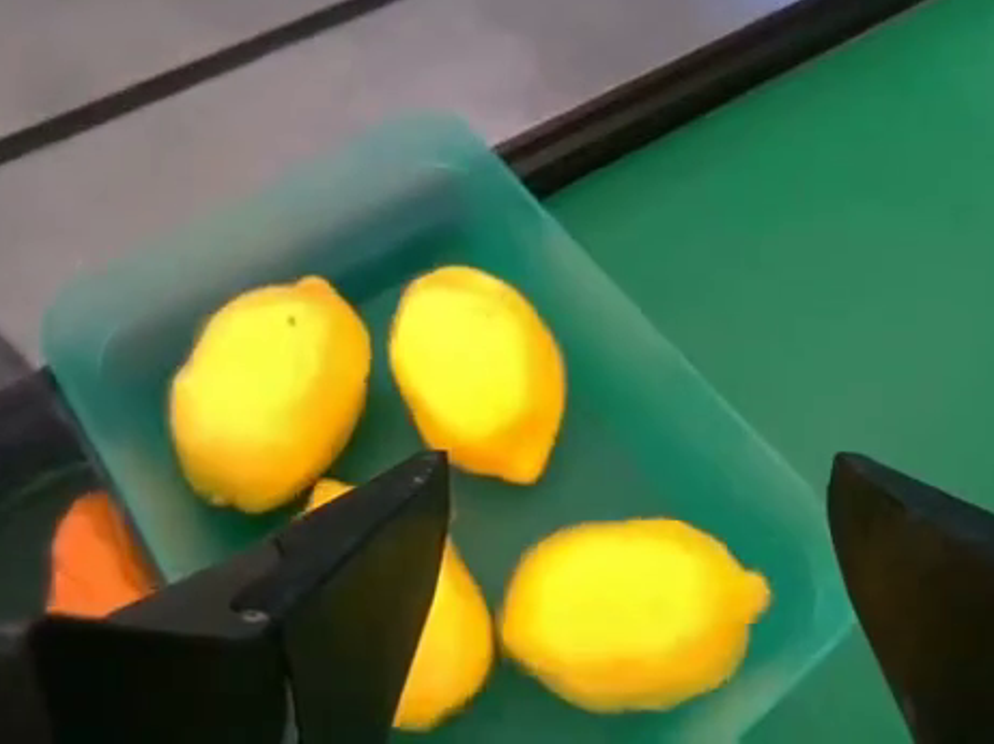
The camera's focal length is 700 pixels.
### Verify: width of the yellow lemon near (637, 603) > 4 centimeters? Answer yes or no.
yes

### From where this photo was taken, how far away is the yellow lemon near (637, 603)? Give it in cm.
17.0

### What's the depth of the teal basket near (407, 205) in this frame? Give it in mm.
228

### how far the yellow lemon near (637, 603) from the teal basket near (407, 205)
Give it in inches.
5.6

